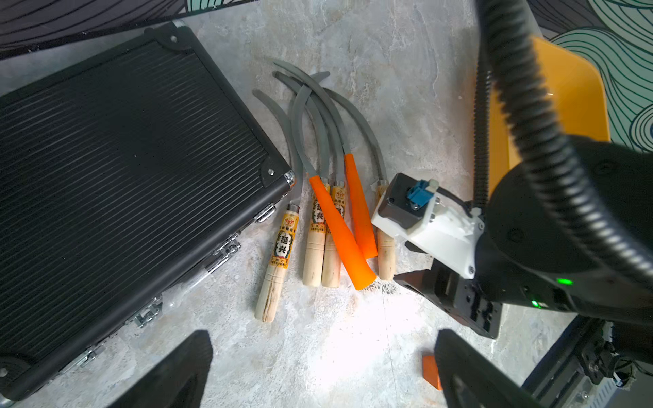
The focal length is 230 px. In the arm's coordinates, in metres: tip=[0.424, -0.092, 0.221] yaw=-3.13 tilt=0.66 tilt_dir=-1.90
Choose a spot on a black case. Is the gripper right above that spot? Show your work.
Black case: at (124, 170)
Where the gripper would land: (282, 276)
Offset right in the image ~ -0.152 m
Offset up in the image ~ 0.100 m
Image right, in the arm's axes = (cos(yaw), sin(yaw)) = (cos(-3.13), sin(-3.13)) = (-1.000, -0.012)
Image up, in the arm's axes = (-sin(yaw), cos(yaw)) = (0.012, -1.000)
Move = offset right * image right + offset up * image up = -0.152 * (-1.000, -0.012) + 0.100 * (0.012, -1.000) = (0.153, -0.098) m
Target = tip + move = (0.424, -0.092) + (0.153, -0.098) = (0.577, -0.190) m
Length of the move = sqrt(0.153**2 + (-0.098)**2) = 0.182 m
Lined up (within 0.02 m)? 0.182 >= 0.02, so no
